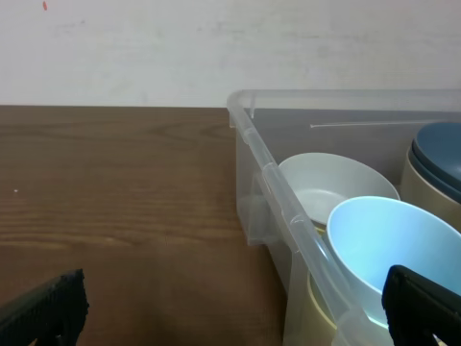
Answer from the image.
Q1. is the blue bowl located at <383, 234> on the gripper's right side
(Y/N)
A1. Y

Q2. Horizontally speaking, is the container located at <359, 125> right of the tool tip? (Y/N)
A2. Y

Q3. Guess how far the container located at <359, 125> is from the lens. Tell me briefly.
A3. The depth is 35.8 centimeters.

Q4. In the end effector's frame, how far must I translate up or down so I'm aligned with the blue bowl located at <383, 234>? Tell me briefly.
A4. Move 4.6 centimeters down.

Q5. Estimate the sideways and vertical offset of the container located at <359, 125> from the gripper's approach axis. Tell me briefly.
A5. The gripper should go 15.2 centimeters right and 3.5 centimeters down.

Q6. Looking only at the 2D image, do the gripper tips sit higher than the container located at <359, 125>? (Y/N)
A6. N.

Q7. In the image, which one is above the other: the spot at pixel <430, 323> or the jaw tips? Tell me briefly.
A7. In the image, the jaw tips are above the spot at pixel <430, 323>.

